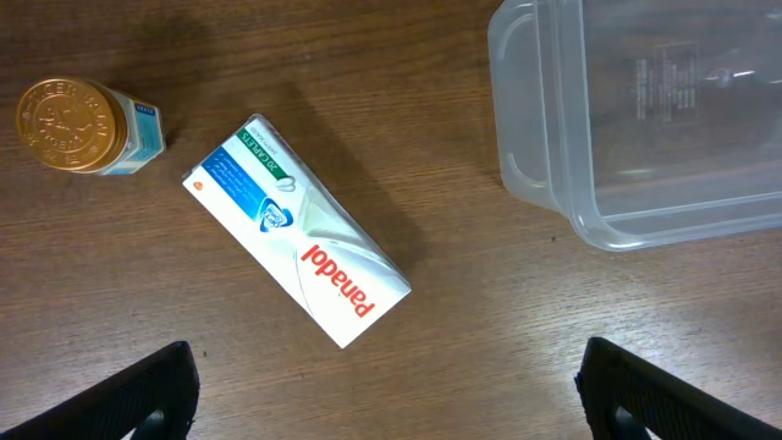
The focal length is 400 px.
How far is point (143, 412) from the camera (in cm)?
7.5
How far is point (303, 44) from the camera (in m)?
0.218
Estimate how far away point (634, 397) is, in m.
0.075
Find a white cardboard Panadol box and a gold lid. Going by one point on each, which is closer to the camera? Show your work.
White cardboard Panadol box: at (262, 193), depth: about 19.7 cm
Gold lid: at (71, 126), depth: about 16.4 cm
Compare the depths: 16.4 < 19.7
Answer: gold lid
